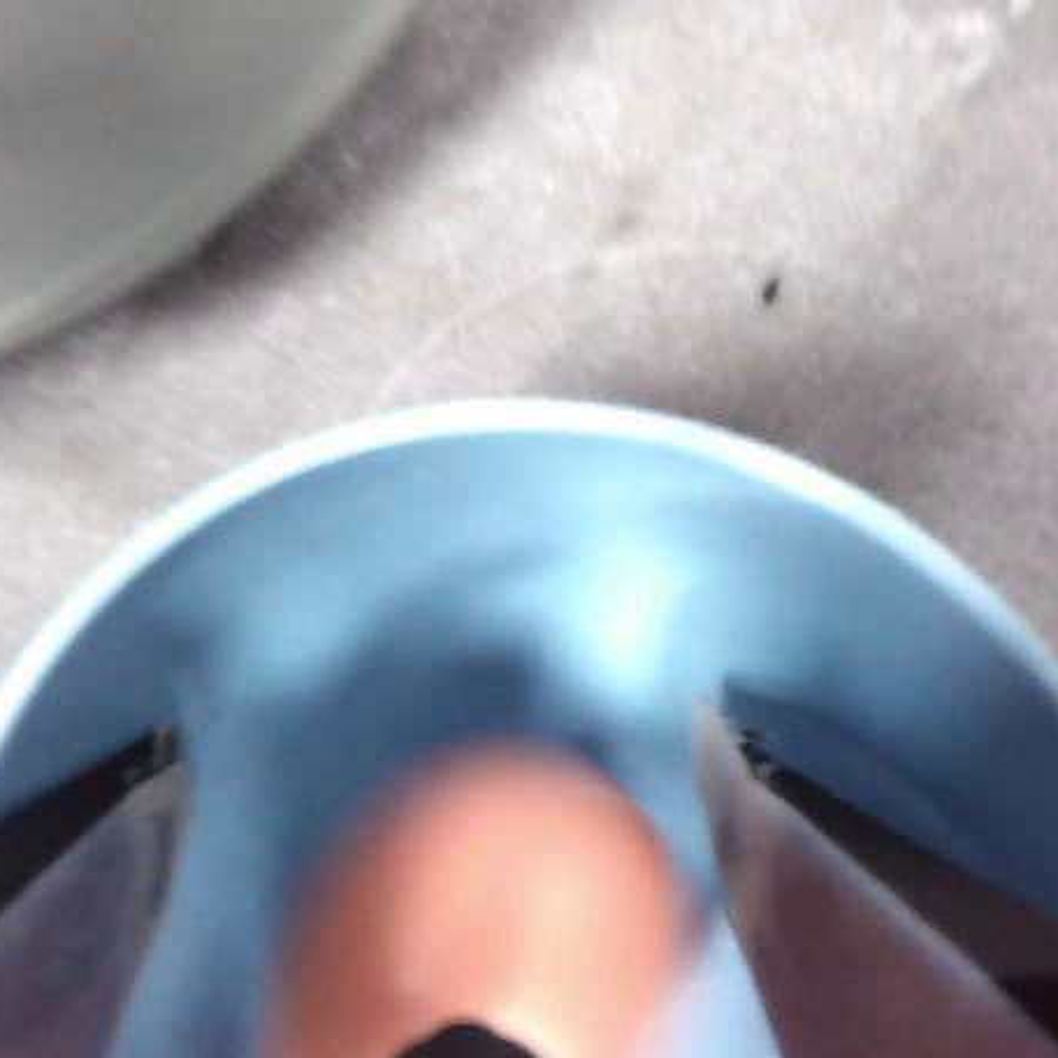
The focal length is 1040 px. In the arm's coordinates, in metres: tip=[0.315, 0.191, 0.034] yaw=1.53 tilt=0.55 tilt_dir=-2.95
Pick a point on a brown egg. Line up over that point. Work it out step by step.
Brown egg: pixel (490, 926)
Going straight down, the gripper lands at: (449, 755)
Gap right in the image ≈ 0.007 m
Gap up in the image ≈ -0.019 m
Image right, in the arm's axes = (cos(yaw), sin(yaw)) = (cos(1.53), sin(1.53)) = (0.041, 0.999)
Image up, in the arm's axes = (-sin(yaw), cos(yaw)) = (-0.999, 0.041)
Move = gap right * image right + gap up * image up = 0.007 * (0.041, 0.999) + (-0.019) * (-0.999, 0.041) = (0.019, 0.006) m
Goal = tip + move = (0.315, 0.191) + (0.019, 0.006) = (0.334, 0.197) m
Length of the move = sqrt(0.019^2 + 0.006^2) = 0.01992 m
Lined up already (within 0.02 m)? 0.01992 < 0.02, so yes
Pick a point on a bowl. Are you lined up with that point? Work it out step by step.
Bowl: pixel (618, 534)
Going straight down, the gripper lands at: (449, 755)
Gap right in the image ≈ 0.021 m
Gap up in the image ≈ 0.026 m
Image right, in the arm's axes = (cos(yaw), sin(yaw)) = (cos(1.53), sin(1.53)) = (0.041, 0.999)
Image up, in the arm's axes = (-sin(yaw), cos(yaw)) = (-0.999, 0.041)
Move = gap right * image right + gap up * image up = 0.021 * (0.041, 0.999) + 0.026 * (-0.999, 0.041) = (-0.025, 0.022) m
Goal = tip + move = (0.315, 0.191) + (-0.025, 0.022) = (0.290, 0.213) m
Length of the move = sqrt((-0.025)^2 + 0.022^2) = 0.033 m
Lined up (within 0.02 m)? 0.033 >= 0.02, so no
